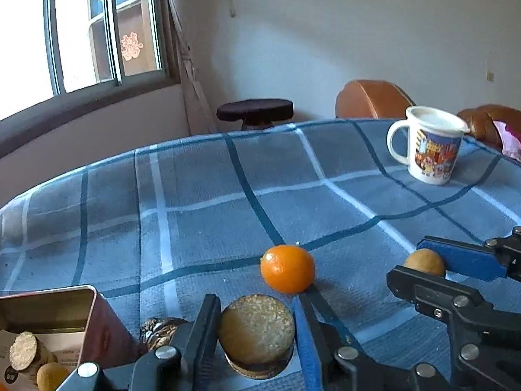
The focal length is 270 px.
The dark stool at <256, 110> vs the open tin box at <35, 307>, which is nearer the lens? open tin box
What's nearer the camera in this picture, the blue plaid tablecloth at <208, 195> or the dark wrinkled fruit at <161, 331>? dark wrinkled fruit
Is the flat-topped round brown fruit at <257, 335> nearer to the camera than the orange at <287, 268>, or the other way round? flat-topped round brown fruit
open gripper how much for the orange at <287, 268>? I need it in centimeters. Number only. 4.0
